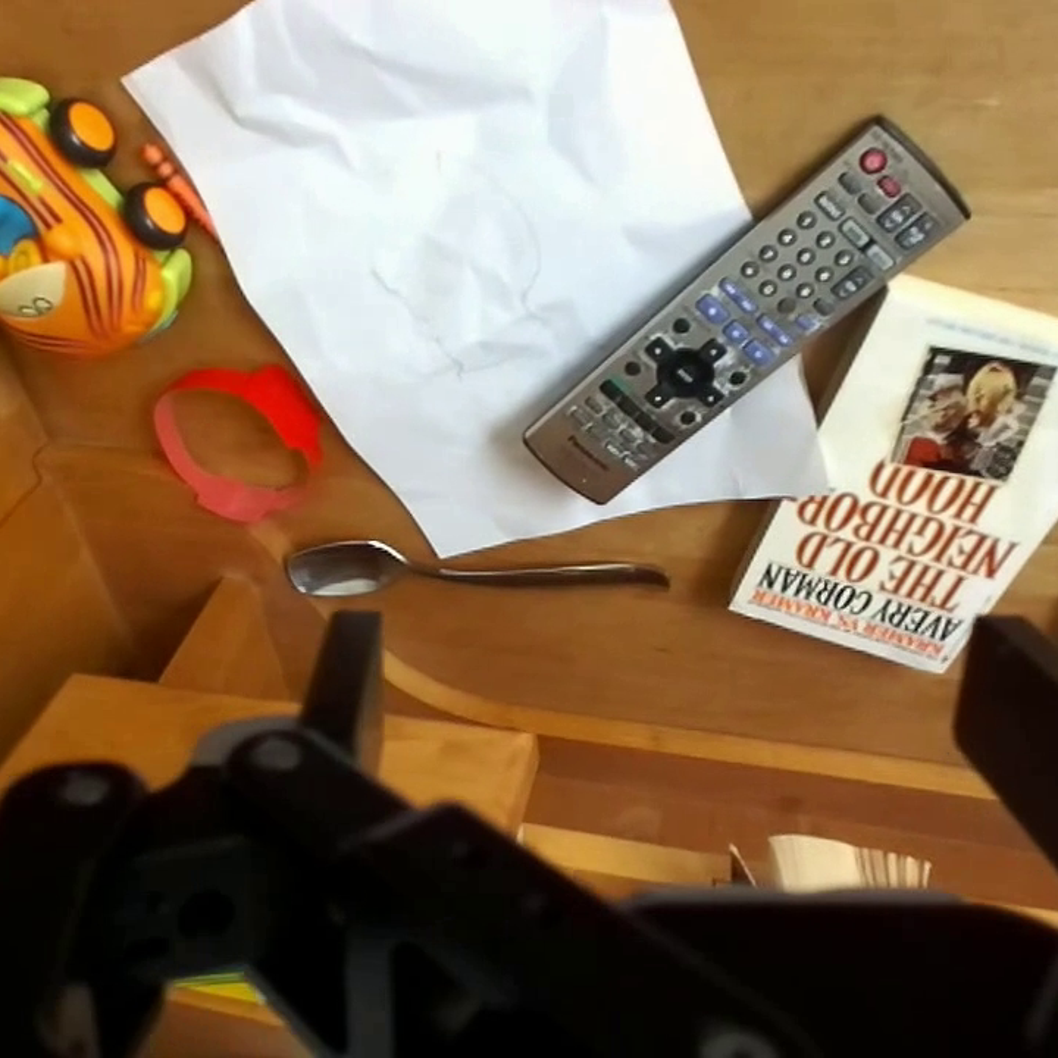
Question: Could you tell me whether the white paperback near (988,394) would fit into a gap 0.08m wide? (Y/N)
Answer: N

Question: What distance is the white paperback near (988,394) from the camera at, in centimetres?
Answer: 42cm

